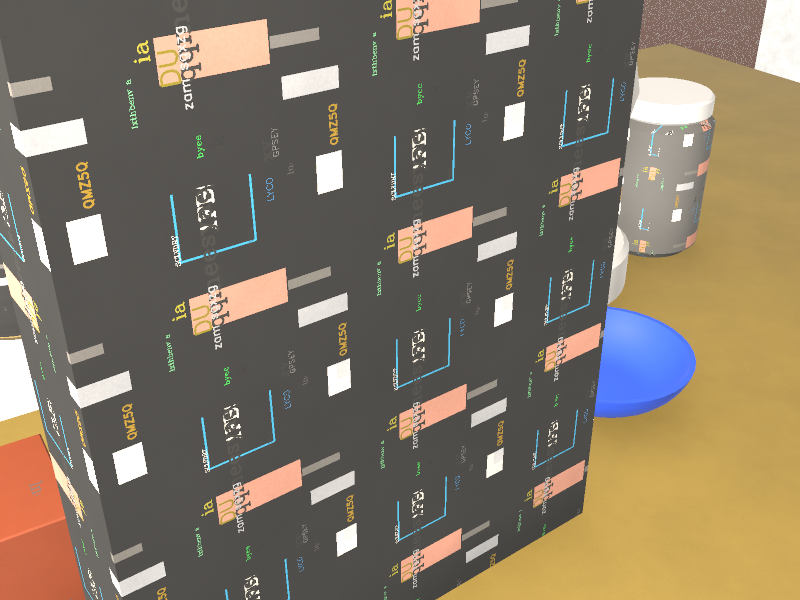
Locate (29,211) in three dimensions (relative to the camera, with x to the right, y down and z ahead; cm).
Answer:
(-9.7, -2.3, 24.8)

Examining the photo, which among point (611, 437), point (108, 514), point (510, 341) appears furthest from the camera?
point (611, 437)

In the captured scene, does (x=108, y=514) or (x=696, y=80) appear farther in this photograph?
(x=696, y=80)

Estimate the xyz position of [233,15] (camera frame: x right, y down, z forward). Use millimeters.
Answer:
(-44, -76, 250)

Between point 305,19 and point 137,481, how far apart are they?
149mm

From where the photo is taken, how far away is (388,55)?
0.286 meters

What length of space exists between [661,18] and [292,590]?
492.0cm

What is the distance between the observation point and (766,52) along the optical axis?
3.383m

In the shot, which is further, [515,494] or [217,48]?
[515,494]

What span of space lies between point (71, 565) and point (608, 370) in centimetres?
32.4

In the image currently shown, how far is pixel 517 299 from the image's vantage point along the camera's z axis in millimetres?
371

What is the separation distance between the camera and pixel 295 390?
0.319 m

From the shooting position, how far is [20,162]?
23.9cm

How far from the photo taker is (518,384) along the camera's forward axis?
0.394m

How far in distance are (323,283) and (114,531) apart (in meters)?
0.102

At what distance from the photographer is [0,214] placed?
0.280 meters

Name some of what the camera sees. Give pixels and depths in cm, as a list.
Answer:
- jar (666, 166): 66.6 cm

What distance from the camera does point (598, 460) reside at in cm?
50.6
